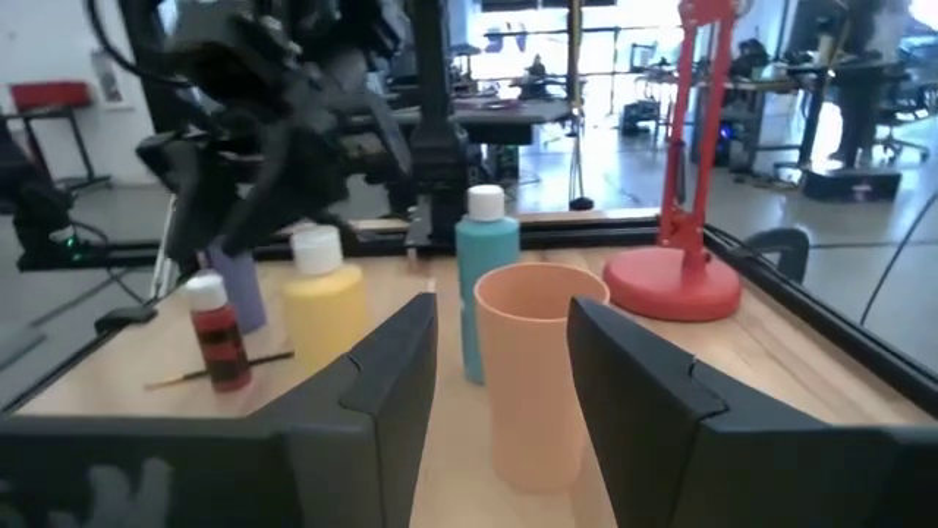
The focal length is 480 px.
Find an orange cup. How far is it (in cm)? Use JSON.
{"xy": [535, 365], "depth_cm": 25.4}
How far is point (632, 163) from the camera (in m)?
4.828
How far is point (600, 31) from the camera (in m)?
4.667
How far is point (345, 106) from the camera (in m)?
0.263
